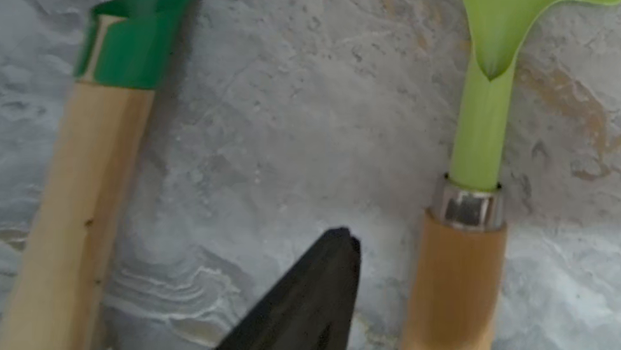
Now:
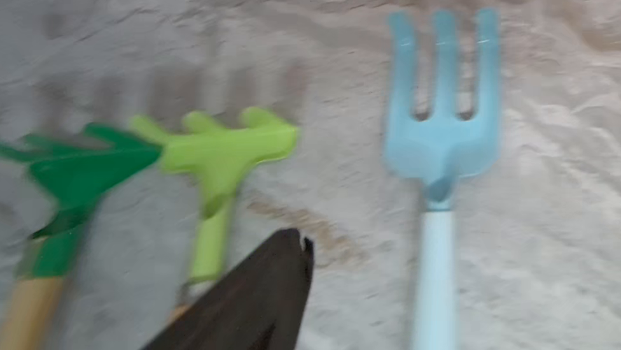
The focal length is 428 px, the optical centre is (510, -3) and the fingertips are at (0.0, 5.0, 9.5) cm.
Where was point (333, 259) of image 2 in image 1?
[610, 169]
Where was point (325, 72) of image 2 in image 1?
out of view
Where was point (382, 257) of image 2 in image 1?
out of view
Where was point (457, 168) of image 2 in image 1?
out of view
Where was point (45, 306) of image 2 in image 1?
[127, 134]
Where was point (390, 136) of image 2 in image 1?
out of view
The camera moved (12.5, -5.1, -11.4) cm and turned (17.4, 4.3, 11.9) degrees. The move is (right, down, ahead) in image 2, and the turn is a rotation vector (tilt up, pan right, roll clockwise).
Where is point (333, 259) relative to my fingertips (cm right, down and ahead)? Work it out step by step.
Match in image 1: (610, 169)
Lens distortion: small
Corrected for the turn = (610, 169) rotated by (-17.4, -4.3, -11.9) degrees = (645, 313)
Shift in x = 645 − 333 = 312 px
Pixels from centre = 645 − 510 = 135 px
Depth = (focal length × move right − pixels from centre × move ahead) / shift = (428 × 12.5 − 135 × (-11.4)) / 312 = (5350 − (-1539)) / 312 = 6889 / 312 = 22.1 cm
Right of the camera ≈ -9.2 cm
Down from the camera ≈ 12.6 cm
Offset = (right, down, depth) − fingertips = (-9.2, 12.6, 22.1) − (0.0, 5.0, 9.5) = (-9.2, 7.6, 12.6) cm
Between the fingers? no
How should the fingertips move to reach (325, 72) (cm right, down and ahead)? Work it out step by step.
Match in image 1: out of view, so can't triangulate
Depth ≈ 26.0 cm
Right of the camera ≈ -11.2 cm
Down from the camera ≈ 4.2 cm
Offset = (right, down, depth) − fingertips = (-11.2, 4.2, 26.0) − (0.0, 5.0, 9.5) = (-11.2, -0.8, 16.5) cm
Between the fingers? no
